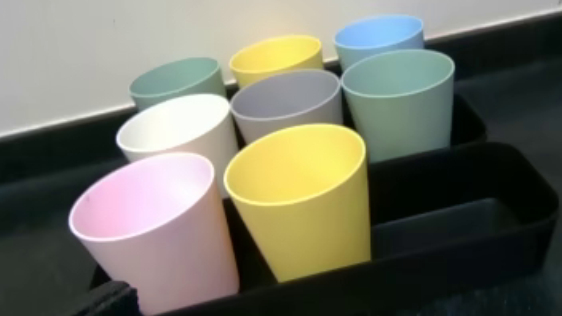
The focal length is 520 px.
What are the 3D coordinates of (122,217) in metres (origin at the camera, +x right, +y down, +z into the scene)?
(-0.087, 0.034, 0.306)

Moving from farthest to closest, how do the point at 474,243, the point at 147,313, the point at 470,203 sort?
1. the point at 470,203
2. the point at 147,313
3. the point at 474,243

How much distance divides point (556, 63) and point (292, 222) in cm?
37.7

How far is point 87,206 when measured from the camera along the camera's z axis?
290mm

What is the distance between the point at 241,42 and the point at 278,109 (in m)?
0.121

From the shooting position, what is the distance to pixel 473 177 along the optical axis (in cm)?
32.6

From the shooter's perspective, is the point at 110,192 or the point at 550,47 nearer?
the point at 110,192

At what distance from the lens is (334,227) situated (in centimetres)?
25.3

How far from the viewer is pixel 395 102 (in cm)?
31.9

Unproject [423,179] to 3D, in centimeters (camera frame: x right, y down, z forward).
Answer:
(9.3, 1.4, 32.6)

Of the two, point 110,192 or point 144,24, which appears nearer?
point 110,192

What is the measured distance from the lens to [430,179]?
0.326 meters

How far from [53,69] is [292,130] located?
29.0 centimetres

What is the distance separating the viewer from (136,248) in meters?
0.255

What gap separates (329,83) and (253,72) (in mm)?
74

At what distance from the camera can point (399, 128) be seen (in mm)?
329

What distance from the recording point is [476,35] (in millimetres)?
471

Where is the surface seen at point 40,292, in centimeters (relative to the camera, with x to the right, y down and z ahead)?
(-16.3, 9.3, 38.2)

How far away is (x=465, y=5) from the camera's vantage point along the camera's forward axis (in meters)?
0.468

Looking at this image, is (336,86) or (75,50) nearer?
(336,86)

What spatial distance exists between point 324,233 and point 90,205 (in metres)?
0.129

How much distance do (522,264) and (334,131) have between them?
12.6cm

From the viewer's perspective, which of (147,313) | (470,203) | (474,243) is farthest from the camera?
(470,203)
